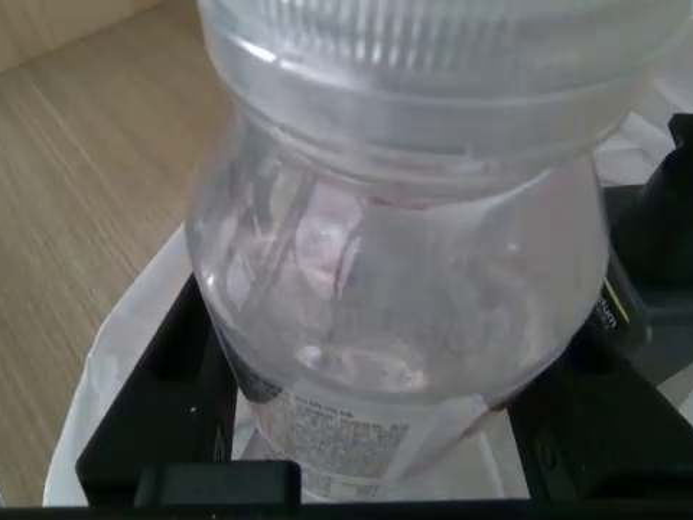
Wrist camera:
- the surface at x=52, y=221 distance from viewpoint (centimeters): 29.5
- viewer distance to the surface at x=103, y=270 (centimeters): 27.2
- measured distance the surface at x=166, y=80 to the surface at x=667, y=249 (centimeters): 35.7
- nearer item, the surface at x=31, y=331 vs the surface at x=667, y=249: surface at x=667, y=249
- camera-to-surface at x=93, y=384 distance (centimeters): 16.6
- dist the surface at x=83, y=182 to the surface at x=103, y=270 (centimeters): 8.1
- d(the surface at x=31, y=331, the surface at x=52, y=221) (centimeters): 7.9
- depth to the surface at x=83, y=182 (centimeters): 31.3
